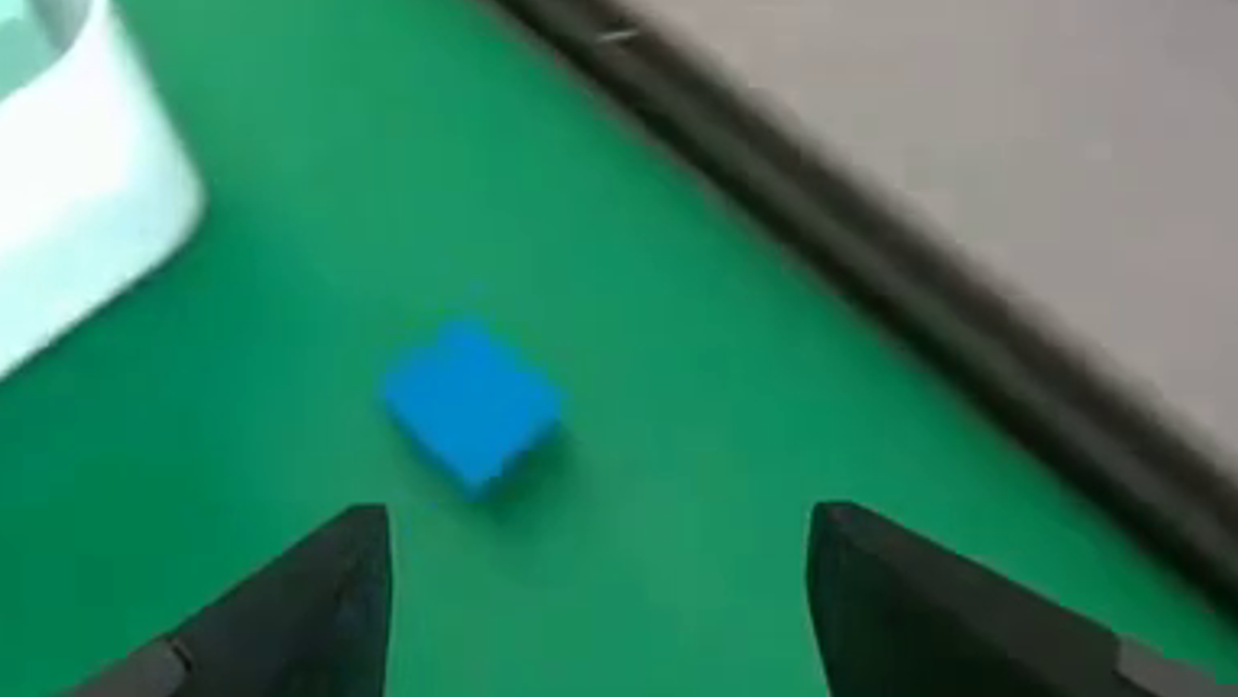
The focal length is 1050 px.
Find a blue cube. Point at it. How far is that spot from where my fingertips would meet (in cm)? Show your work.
Where the fingertips would meet: pixel (593, 546), depth ≈ 10.9 cm
Blue cube: pixel (471, 403), depth ≈ 24.8 cm
Forward = object depth - fingertip depth = 24.8 - 10.9 = 13.9 cm
Right of the fingertips ≈ -1.5 cm
Down from the fingertips ≈ -1.0 cm
Total distance = sqrt(forward^2 + right^2 + down^2) = sqrt(13.9^2 + (-1.5)^2 + (-1.0)^2) = 14.0 cm
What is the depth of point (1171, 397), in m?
0.237
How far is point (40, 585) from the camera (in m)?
0.264
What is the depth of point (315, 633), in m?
0.076
